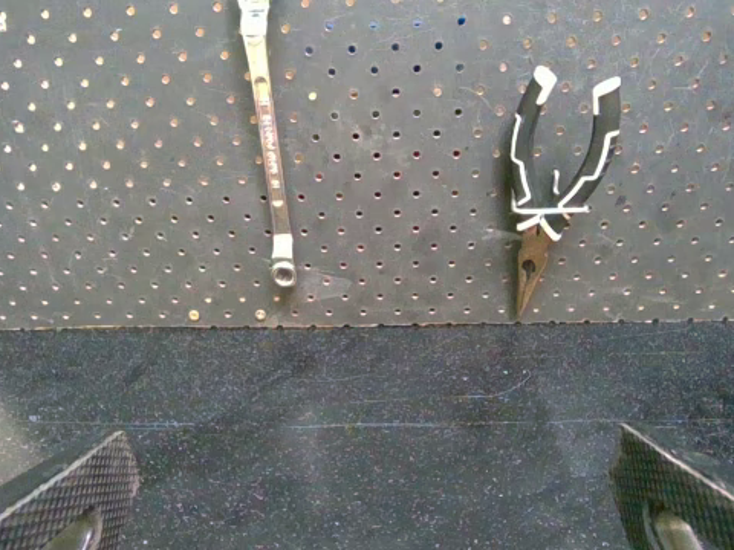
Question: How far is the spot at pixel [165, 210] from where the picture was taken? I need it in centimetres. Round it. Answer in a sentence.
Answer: Seen from the camera, the spot at pixel [165, 210] lies at a depth of 34 cm.

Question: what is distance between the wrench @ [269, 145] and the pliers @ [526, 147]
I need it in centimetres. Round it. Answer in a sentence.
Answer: The distance separating the wrench @ [269, 145] and the pliers @ [526, 147] is roughly 16 cm.

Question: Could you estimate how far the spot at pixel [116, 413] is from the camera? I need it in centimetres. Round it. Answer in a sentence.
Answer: Seen from the camera, the spot at pixel [116, 413] lies at a depth of 31 cm.

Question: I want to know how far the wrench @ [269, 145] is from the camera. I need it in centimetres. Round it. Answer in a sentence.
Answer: The z-distance from the camera to the wrench @ [269, 145] is 31 cm.

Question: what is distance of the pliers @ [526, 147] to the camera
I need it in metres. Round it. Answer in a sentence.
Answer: The camera is separated from the pliers @ [526, 147] by 0.30 m.

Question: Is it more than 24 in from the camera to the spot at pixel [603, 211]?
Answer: no

